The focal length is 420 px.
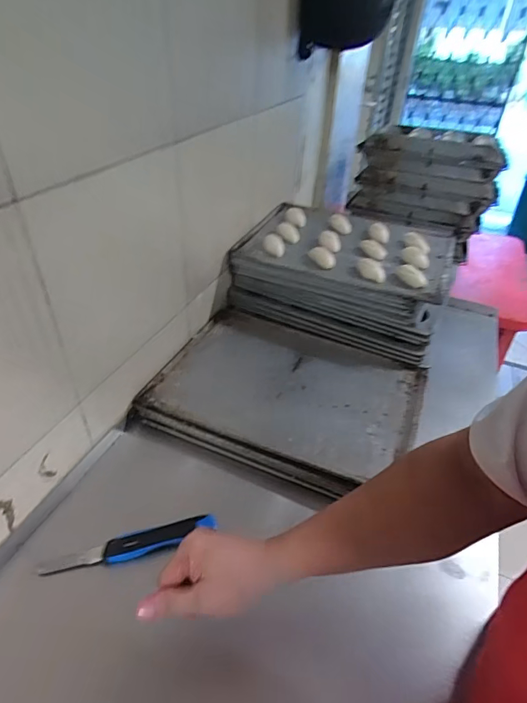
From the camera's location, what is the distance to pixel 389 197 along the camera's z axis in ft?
4.61

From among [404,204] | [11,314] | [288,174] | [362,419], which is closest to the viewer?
[11,314]

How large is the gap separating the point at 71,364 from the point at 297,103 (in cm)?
86.1

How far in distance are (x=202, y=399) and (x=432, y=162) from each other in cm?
105.6

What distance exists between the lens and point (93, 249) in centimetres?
76.9

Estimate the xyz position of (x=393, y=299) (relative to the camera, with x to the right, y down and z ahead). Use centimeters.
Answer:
(25.9, -10.4, 84.4)

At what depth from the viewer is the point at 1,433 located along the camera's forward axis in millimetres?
530

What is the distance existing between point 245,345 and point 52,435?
0.42 m

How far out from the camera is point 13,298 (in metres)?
0.47

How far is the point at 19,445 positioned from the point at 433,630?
1.883ft

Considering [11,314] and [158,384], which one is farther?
[158,384]

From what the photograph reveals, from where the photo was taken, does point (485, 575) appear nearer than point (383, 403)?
Yes

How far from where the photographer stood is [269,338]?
0.92 m

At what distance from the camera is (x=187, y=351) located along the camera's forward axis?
2.851ft

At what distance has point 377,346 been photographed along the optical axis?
883 mm

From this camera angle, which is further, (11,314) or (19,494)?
(19,494)

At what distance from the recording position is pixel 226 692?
1.613ft

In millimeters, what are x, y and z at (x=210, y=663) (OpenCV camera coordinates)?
(-64, 377, 512)

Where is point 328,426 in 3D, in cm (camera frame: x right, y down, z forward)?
(11.3, 13.0, 73.2)

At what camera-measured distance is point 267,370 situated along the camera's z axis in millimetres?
845

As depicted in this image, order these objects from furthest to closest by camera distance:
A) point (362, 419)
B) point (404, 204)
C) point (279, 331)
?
point (404, 204) > point (279, 331) > point (362, 419)

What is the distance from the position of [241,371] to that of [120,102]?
622mm

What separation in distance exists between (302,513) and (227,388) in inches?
10.35
